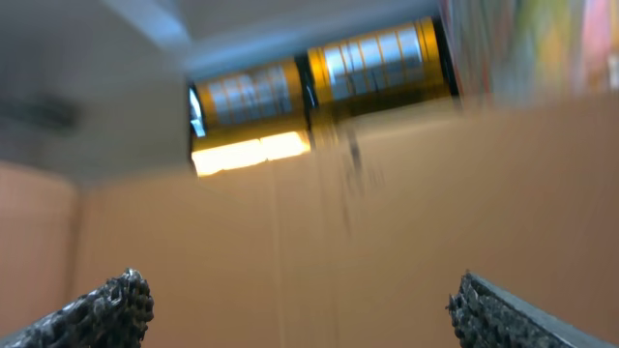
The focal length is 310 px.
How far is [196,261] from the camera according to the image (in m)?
0.886

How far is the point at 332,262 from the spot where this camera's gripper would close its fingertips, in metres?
0.695

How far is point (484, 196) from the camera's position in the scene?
2.253 ft

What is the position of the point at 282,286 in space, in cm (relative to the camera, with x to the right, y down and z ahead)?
(-6.0, 28.6, 78.8)

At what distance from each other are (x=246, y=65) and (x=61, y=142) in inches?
92.80

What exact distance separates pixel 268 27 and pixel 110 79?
1.778 meters

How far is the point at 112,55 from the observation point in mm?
3010

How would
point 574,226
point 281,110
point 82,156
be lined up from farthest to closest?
1. point 82,156
2. point 281,110
3. point 574,226

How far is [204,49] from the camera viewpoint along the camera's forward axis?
2.928 meters

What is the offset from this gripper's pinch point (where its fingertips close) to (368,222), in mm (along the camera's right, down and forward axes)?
(147, 86, 662)

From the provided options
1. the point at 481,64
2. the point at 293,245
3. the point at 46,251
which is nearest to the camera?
the point at 293,245

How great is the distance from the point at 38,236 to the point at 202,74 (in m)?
2.547

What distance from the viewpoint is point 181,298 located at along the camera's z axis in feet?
2.864

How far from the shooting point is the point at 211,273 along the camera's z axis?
0.862 m

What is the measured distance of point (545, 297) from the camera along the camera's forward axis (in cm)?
60.6

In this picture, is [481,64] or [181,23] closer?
[481,64]

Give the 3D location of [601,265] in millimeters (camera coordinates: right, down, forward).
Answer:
(556, 175, 589)

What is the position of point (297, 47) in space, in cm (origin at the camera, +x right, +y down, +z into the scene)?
(-9.0, -117.6, 295.1)

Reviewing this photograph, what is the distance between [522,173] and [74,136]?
4234 millimetres

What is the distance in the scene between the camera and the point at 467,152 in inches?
28.38

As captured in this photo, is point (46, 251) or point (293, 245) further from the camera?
point (46, 251)

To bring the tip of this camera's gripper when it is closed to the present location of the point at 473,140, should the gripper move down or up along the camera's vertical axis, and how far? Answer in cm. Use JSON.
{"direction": "up", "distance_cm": 10.9}

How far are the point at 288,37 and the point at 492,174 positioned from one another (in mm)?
2476

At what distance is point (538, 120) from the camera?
68.7cm

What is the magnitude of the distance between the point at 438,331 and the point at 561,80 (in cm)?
94.4

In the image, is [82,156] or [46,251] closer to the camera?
[46,251]

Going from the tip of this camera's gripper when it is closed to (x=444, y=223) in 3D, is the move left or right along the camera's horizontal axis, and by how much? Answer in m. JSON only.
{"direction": "right", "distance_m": 0.308}
